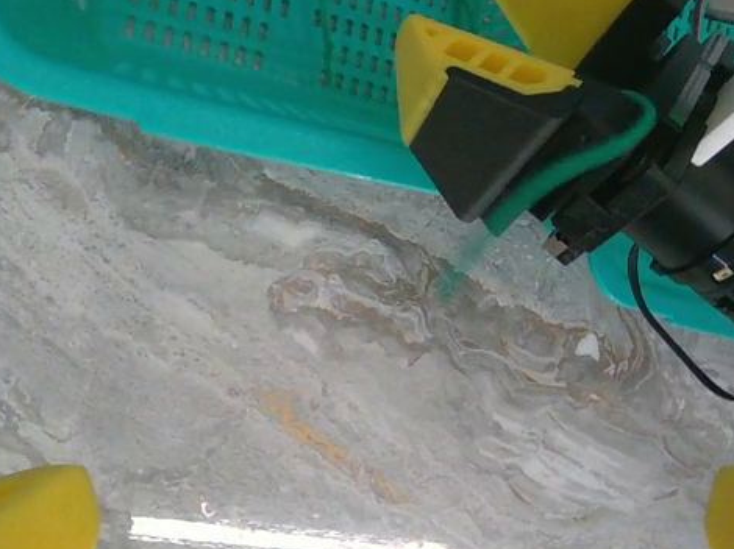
What's the depth of point [711, 425] in this frame? Give it in centimeters. -> 47 centimetres.
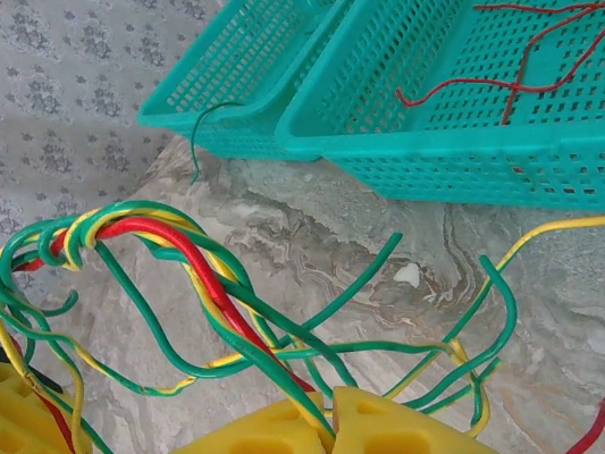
What's the depth of point [269, 58] in this frame? Give it in centimeters. -> 65 centimetres.
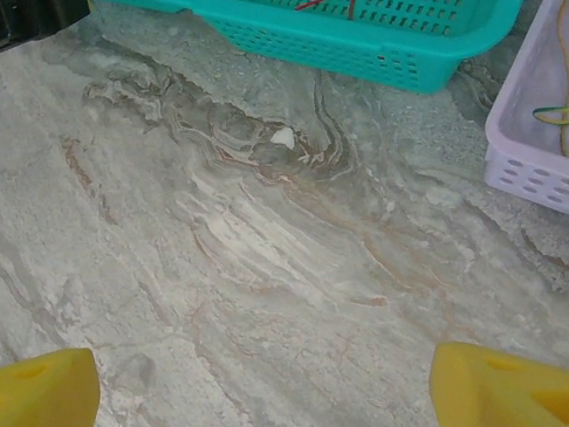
What's the depth of point [5, 329] in this frame? Give it in centimeters. -> 38 centimetres.
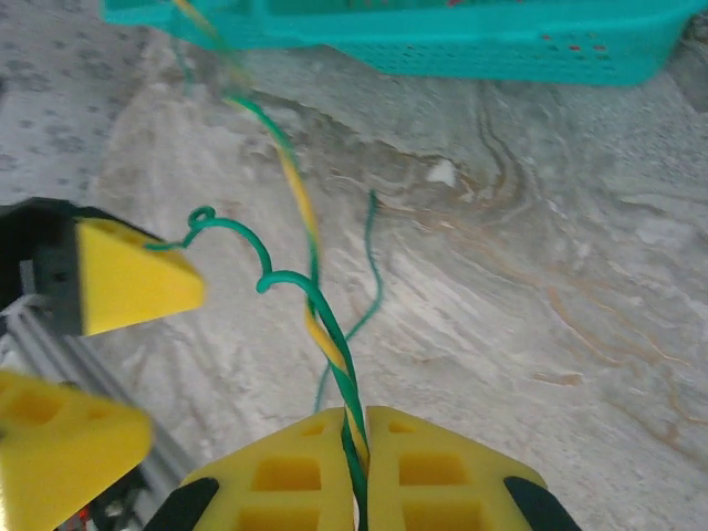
What's the depth of point [464, 283] in this frame? Give it in centimeters. -> 27 centimetres.
